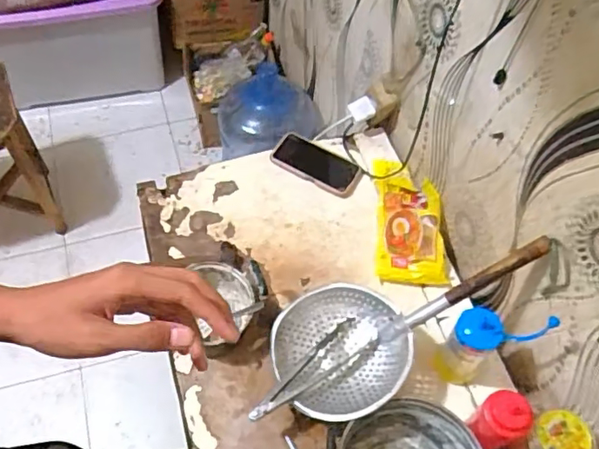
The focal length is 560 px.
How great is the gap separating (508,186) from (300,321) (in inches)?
14.47

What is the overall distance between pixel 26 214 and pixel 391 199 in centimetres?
104.5

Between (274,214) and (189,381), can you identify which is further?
(274,214)

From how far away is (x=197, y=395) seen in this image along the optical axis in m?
0.861

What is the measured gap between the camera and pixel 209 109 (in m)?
1.677

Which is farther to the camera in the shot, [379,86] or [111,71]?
[111,71]

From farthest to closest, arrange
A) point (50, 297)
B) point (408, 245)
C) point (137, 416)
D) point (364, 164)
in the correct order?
1. point (137, 416)
2. point (364, 164)
3. point (408, 245)
4. point (50, 297)

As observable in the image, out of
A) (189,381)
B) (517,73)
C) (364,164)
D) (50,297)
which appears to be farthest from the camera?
(364,164)

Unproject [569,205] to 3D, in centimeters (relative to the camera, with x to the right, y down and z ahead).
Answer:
(33.2, -2.3, 73.0)

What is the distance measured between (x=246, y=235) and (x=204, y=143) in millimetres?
897

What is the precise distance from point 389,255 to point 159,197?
0.436 metres

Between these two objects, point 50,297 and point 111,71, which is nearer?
point 50,297

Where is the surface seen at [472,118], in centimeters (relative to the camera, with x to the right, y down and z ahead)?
(26.5, -16.4, 90.0)

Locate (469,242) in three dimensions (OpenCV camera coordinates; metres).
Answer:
(0.287, 0.031, 0.988)

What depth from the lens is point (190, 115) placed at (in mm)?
1871

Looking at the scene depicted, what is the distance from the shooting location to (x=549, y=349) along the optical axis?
83.6cm

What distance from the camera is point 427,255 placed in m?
0.977

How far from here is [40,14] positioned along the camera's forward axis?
1468 mm

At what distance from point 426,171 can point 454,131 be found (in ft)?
0.389

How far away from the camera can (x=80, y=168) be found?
171.8 centimetres

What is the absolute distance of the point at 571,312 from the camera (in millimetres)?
777

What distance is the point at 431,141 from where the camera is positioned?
1.038m

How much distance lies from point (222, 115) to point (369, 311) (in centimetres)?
95.7
